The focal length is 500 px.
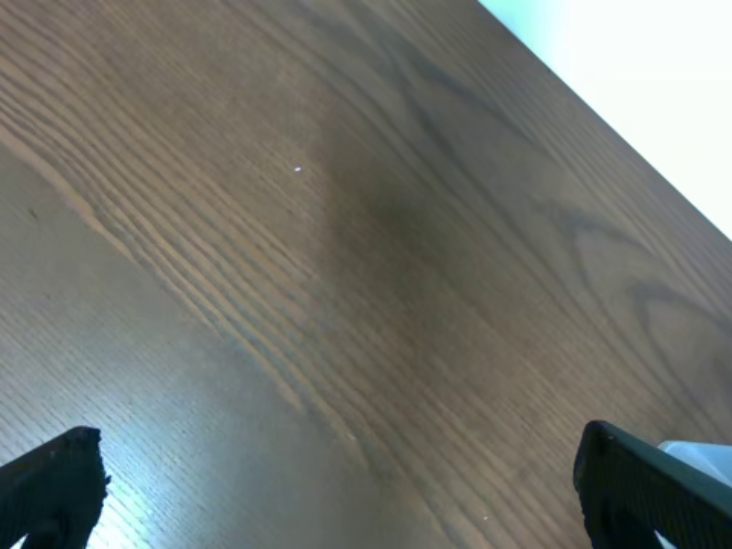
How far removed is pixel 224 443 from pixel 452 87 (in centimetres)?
33.2

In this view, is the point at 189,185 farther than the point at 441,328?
No

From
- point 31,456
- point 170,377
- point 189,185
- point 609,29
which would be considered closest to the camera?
point 31,456

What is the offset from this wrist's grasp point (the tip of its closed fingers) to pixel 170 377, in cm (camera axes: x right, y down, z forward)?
(-12.5, 3.6, 23.2)

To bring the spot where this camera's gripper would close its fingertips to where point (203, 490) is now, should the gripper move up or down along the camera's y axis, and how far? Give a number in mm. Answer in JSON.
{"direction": "down", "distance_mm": 110}

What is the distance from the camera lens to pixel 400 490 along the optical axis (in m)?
0.358

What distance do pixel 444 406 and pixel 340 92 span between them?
25.7cm

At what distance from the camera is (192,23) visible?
0.370 metres

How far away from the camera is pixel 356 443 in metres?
0.355

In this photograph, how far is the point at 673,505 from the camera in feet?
0.241

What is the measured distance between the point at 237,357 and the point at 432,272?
0.530 ft

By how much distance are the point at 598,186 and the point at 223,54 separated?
0.333 m

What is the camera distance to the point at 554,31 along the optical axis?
1.354 ft

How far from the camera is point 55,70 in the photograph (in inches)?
13.27

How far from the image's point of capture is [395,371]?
37.1 cm

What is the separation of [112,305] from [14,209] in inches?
3.64

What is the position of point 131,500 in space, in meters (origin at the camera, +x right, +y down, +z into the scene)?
(-0.152, 0.147, 0.309)

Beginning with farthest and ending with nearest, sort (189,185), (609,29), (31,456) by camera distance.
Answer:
(609,29) → (189,185) → (31,456)

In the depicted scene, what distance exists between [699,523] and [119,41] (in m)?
0.418

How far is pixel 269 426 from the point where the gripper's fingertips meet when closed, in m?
0.262

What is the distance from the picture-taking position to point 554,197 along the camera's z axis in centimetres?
43.1

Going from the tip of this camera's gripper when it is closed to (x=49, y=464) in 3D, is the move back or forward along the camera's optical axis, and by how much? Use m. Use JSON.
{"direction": "back", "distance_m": 0.019}

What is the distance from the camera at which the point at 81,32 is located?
0.346 meters

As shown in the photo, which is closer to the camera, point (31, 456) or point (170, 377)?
point (31, 456)

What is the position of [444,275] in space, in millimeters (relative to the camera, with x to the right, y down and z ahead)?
(61, 1, 394)

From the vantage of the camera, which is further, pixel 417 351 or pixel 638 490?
pixel 417 351

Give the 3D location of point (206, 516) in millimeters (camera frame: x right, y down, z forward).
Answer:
(-106, 161, 320)
